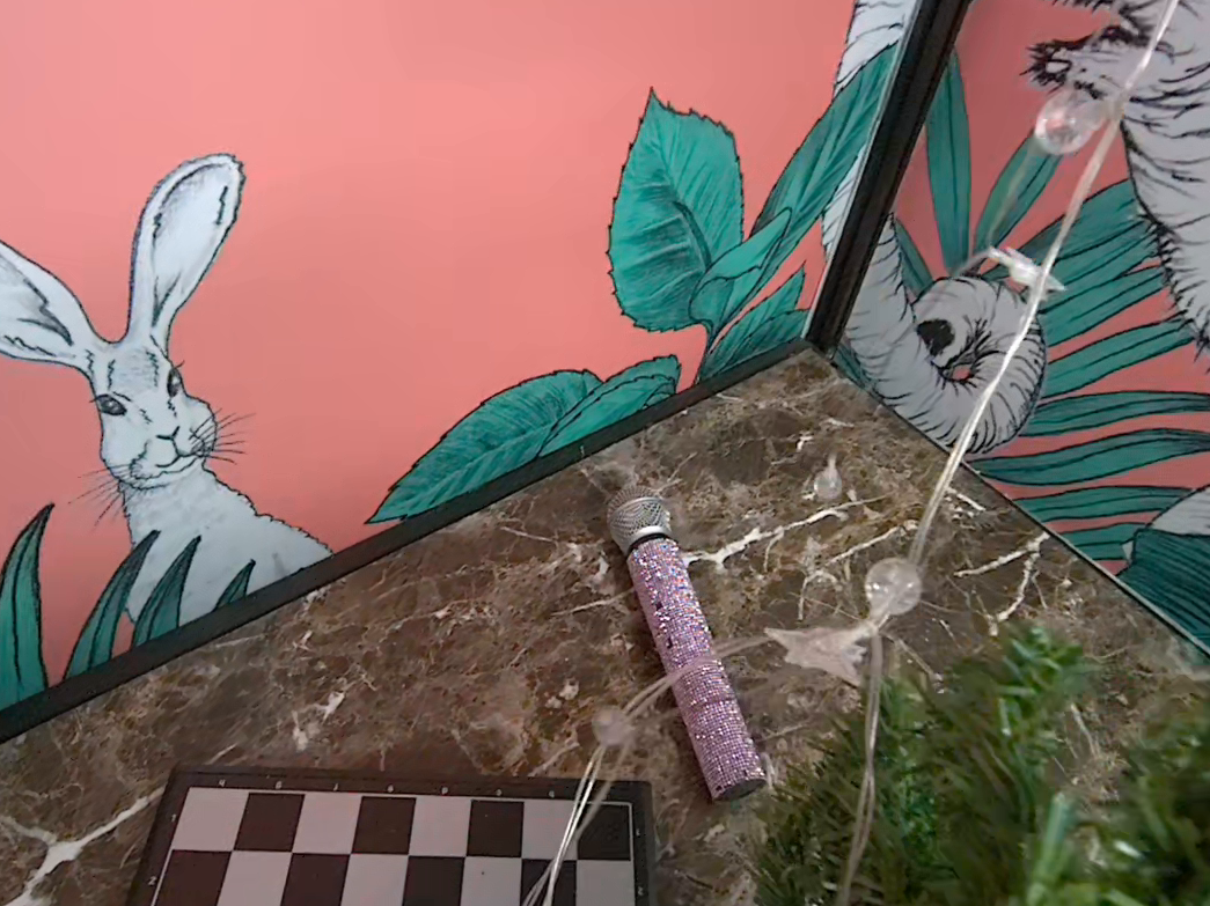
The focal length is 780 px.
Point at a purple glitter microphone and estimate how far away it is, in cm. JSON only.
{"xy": [726, 753], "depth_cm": 49.9}
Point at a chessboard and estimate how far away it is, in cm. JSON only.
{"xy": [286, 860], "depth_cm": 42.9}
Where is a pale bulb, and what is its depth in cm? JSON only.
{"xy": [1073, 112], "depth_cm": 63.0}
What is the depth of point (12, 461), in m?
0.43
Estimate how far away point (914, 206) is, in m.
0.77
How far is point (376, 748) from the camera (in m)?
0.51
